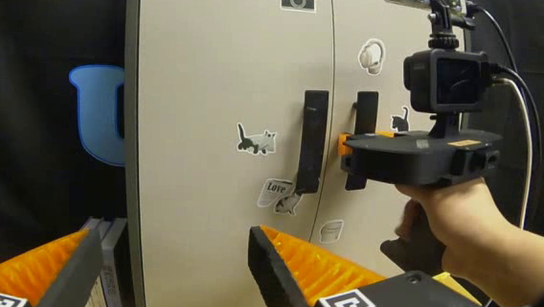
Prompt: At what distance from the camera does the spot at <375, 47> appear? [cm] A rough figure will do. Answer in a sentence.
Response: Relative to the camera, the spot at <375, 47> sits at a depth of 40 centimeters.

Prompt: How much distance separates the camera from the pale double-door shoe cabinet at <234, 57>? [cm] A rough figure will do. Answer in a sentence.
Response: Relative to the camera, the pale double-door shoe cabinet at <234, 57> sits at a depth of 37 centimeters.

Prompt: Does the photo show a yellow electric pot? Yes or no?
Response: no

